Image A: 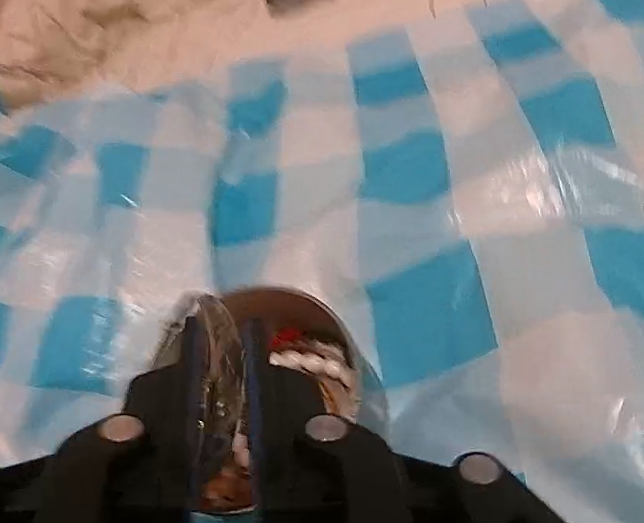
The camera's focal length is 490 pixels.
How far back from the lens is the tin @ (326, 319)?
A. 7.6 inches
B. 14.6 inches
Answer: A
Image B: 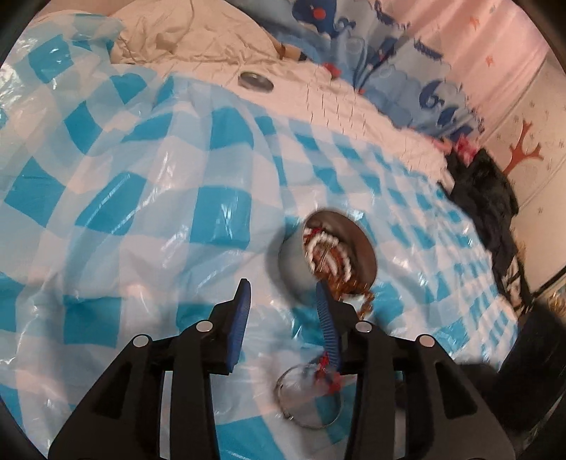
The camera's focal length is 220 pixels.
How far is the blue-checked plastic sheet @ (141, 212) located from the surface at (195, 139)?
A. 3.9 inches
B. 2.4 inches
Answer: A
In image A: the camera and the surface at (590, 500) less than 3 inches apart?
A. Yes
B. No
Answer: B
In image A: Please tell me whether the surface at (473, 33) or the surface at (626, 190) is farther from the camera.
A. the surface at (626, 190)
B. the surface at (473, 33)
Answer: B
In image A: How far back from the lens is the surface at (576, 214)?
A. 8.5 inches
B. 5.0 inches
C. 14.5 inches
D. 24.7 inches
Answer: A
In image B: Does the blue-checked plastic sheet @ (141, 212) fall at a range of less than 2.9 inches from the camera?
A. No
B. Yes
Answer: A
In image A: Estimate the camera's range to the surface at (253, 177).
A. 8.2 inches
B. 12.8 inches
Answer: B
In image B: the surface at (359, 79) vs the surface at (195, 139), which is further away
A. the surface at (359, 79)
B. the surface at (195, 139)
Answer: A
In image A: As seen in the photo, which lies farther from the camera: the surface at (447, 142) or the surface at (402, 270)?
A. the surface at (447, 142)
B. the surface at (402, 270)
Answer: A
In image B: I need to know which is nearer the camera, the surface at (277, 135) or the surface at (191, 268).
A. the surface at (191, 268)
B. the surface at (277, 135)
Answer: A
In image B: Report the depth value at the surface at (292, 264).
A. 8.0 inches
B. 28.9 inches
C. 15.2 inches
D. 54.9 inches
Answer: A
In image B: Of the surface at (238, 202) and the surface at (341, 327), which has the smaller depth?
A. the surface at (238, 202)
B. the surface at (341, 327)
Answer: B
